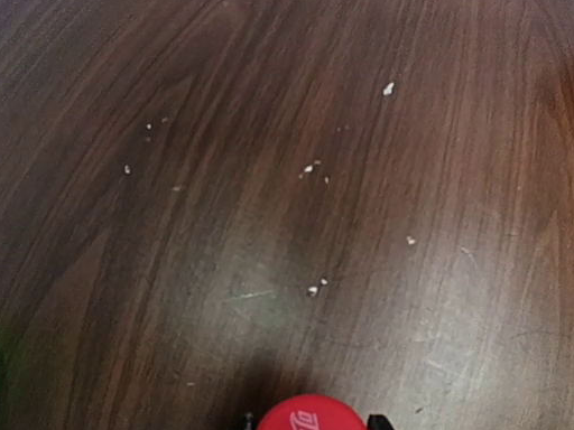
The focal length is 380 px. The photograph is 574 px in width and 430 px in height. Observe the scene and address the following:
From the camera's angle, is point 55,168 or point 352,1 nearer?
point 55,168

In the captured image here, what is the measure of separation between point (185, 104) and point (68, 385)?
126 millimetres

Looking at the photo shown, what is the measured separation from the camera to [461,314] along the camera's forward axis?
0.133m

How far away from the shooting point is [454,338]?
129 millimetres

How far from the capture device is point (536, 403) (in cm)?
11.9

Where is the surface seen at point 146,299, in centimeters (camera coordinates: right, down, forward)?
(-5.2, 3.0, 12.9)

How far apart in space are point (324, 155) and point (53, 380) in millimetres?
142

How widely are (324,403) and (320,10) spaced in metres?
0.195

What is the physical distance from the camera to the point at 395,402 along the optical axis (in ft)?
0.393

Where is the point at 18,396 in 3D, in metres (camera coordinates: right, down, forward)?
(-0.107, 0.069, 0.111)

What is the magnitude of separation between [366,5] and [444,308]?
0.567 ft

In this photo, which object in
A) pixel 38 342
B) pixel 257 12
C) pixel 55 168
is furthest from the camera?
pixel 257 12

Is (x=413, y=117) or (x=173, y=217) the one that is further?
(x=413, y=117)

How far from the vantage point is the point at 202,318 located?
128 mm

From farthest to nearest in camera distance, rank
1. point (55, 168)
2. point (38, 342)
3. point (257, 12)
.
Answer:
1. point (257, 12)
2. point (55, 168)
3. point (38, 342)

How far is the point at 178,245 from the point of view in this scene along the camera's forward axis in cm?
13.8

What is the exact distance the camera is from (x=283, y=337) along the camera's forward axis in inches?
5.02

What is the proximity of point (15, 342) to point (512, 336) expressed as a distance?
203mm

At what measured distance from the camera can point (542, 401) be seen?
120mm

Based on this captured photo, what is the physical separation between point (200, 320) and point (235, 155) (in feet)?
0.221

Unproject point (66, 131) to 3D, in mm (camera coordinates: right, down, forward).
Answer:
(-103, -40, 154)

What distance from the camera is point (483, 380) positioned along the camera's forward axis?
123 millimetres

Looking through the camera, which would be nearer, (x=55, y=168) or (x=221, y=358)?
(x=221, y=358)
